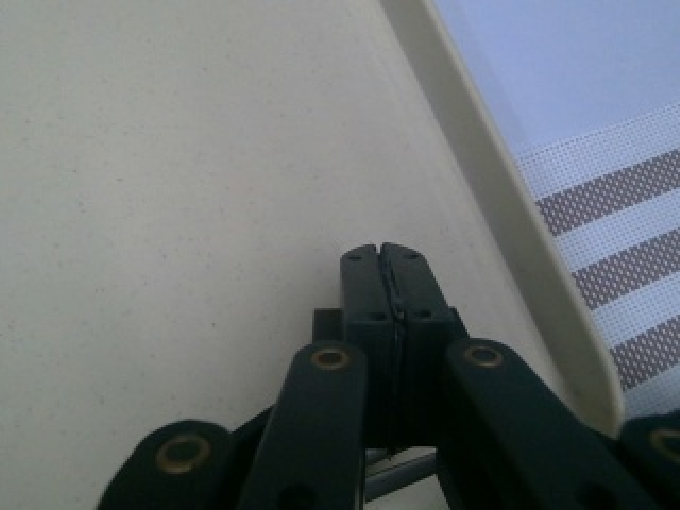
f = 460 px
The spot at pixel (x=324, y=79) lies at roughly 13.5cm from the camera.
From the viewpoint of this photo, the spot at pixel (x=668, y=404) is 12.7cm away.
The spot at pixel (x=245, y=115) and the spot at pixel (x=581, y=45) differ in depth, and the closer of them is the spot at pixel (x=245, y=115).
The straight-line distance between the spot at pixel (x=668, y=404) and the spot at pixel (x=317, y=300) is 10.1cm.
